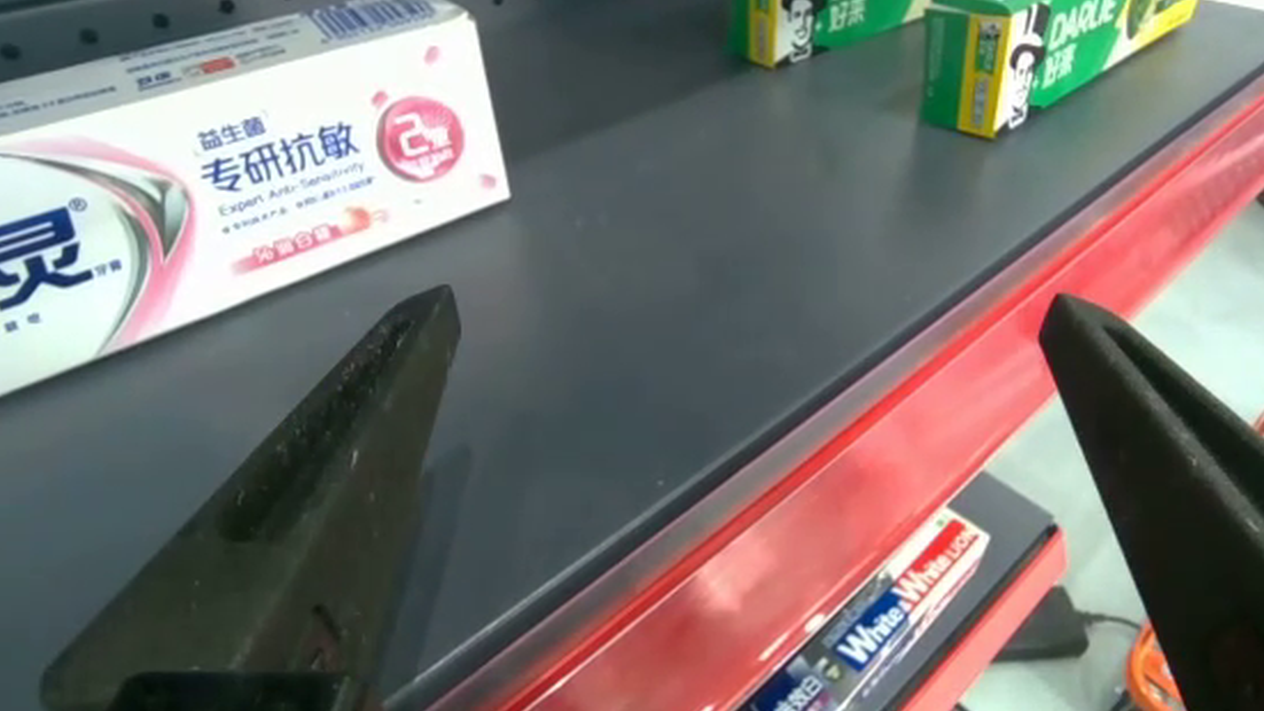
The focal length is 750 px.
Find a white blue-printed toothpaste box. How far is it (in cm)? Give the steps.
Pixel: (193, 168)
Opposite edges: (174, 44), (237, 304)
Apparent size = √((237 − 174)² + (304 − 44)²) = 268 px
Actual size ≈ 8.0 cm
Depth = focal length × actual size ÷ apparent size = 750 × 8.0 ÷ 268 = 22.4 cm
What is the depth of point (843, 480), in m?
0.20
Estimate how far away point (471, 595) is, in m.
0.15
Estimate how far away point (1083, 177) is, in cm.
25.8
